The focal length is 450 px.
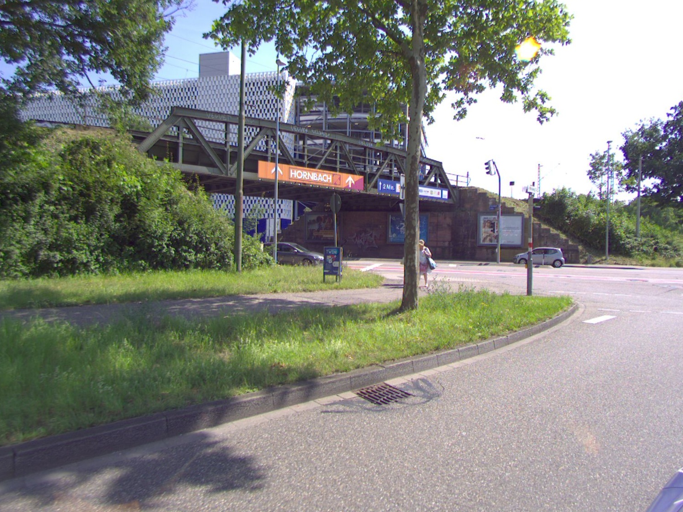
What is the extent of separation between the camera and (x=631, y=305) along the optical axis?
1251cm

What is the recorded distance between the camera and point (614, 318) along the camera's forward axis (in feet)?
33.2

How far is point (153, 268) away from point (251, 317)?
882 cm

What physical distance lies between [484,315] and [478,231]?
34.8 m

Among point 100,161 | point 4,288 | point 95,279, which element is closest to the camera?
point 4,288

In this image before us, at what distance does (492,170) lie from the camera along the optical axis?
26.9 m

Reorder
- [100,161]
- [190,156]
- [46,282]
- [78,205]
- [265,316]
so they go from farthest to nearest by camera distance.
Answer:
[190,156] → [100,161] → [78,205] → [46,282] → [265,316]

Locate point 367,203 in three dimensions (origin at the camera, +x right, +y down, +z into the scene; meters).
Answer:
(2.58, -4.98, 44.51)

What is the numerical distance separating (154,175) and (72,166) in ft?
10.4

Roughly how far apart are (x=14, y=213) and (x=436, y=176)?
108 ft

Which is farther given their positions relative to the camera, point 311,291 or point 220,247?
point 220,247

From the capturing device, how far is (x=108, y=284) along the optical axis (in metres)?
12.3

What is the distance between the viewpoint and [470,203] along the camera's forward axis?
137 feet

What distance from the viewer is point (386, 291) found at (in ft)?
43.8

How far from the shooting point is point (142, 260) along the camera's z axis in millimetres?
14461

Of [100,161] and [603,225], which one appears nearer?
[100,161]

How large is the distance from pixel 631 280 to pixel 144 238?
21.3 meters

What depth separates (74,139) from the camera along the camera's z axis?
1713 centimetres

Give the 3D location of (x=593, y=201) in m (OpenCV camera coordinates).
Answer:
(22.82, -4.72, 41.40)

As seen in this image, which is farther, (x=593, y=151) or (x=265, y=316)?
(x=593, y=151)

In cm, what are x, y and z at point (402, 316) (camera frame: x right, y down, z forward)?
(109, 105, 819)

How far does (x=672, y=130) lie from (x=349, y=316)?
218 ft

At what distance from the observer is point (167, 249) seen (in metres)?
14.9
